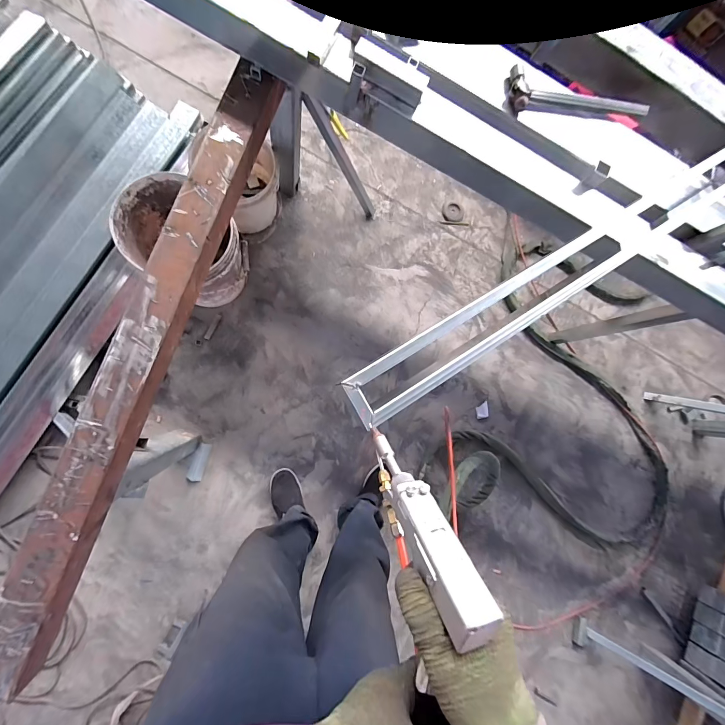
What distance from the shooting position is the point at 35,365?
1051 millimetres

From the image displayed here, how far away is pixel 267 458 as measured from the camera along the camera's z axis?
125.3 cm

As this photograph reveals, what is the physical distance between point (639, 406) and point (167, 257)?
190.7cm

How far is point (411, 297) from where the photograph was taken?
1398 millimetres

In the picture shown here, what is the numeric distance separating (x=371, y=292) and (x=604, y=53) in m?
0.882

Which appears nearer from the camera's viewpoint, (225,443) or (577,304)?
(225,443)

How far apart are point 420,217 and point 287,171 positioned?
552 mm

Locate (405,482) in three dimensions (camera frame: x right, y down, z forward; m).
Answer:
(0.045, 0.125, 0.354)

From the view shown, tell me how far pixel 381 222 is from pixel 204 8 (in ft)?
2.784

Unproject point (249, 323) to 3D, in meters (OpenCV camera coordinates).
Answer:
(-0.425, -0.147, 1.277)

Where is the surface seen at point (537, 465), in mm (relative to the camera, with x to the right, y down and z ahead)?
(758, 448, 1476)

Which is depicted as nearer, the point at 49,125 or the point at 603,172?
the point at 603,172

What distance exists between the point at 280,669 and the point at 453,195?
1.555 m

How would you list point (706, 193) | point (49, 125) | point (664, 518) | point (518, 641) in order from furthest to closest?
point (664, 518)
point (518, 641)
point (49, 125)
point (706, 193)

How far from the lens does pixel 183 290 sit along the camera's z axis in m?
0.641

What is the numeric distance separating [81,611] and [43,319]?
3.162 ft

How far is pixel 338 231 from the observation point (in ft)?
4.365

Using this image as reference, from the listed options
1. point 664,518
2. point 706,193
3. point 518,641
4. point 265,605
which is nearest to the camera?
point 265,605

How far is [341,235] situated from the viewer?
1333 millimetres

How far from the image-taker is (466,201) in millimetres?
1437

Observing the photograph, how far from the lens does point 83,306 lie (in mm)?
1081

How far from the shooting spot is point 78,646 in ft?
3.607

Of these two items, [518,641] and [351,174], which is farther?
[518,641]
